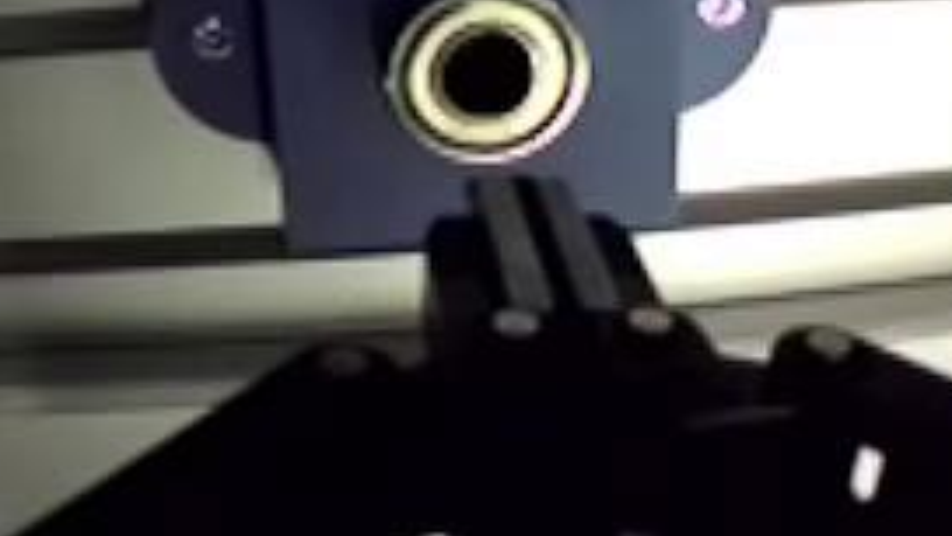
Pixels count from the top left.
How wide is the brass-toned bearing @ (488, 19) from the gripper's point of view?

approx. 33 mm

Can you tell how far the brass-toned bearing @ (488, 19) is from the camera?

approx. 223 mm

